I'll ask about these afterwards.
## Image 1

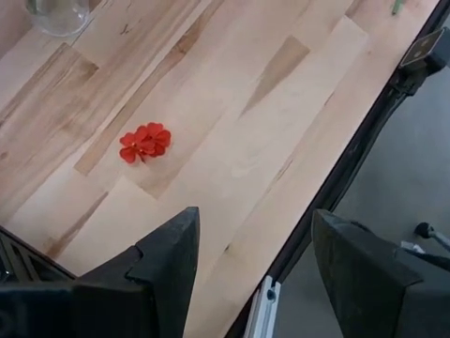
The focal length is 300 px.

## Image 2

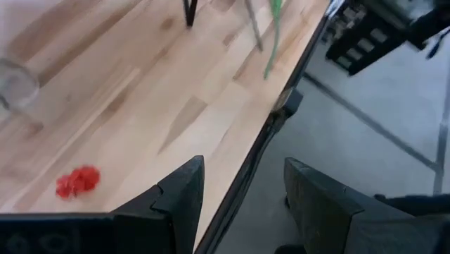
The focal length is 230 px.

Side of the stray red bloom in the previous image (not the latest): left.
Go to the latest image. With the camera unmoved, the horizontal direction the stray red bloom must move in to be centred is right.
